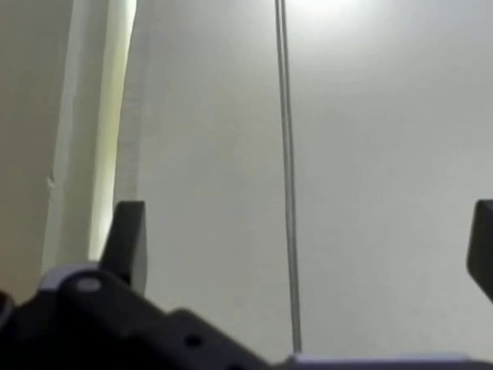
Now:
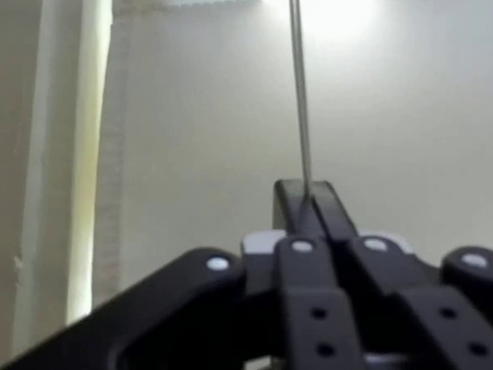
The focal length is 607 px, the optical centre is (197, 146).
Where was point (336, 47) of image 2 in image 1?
[333, 5]
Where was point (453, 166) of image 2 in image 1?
[432, 100]
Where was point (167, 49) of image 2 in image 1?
[184, 15]
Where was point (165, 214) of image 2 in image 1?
[178, 150]
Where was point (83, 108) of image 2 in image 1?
[110, 63]
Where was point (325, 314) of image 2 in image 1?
on the gripper
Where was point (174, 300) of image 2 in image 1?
on the gripper
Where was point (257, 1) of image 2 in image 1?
out of view
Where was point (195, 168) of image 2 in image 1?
[204, 112]
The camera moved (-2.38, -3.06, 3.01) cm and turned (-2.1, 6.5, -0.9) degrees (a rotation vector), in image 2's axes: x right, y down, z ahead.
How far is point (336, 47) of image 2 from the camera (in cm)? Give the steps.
Match in image 1: (333, 5)
Lens distortion: small
With the camera's turn undone = (333, 5) rotated by (2.1, -6.5, 0.9) degrees = (265, -14)
Disparity in x = 265 − 336 = -71 px
Pixels from centre = 265 − 197 = 68 px
Depth = (focal length × move right − pixels from centre × move ahead) / disparity = (607 × (-2.38) − 68 × 3.01) / (-71) = (-1444.66 − 204.68) / (-71) = -1649.34 / (-71) = 23.2 cm
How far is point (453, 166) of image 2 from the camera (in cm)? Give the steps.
Match in image 1: (432, 100)
Lens distortion: small
With the camera's turn undone = (432, 100) rotated by (2.1, -6.5, 0.9) degrees = (357, 83)
Disparity in x = 357 − 453 = -96 px
Pixels from centre = 357 − 197 = 160 px
Depth = (focal length × move right − pixels from centre × move ahead) / disparity = (607 × (-2.38) − 160 × 3.01) / (-96) = (-1444.66 − 481.6) / (-96) = -1926.26 / (-96) = 20.1 cm
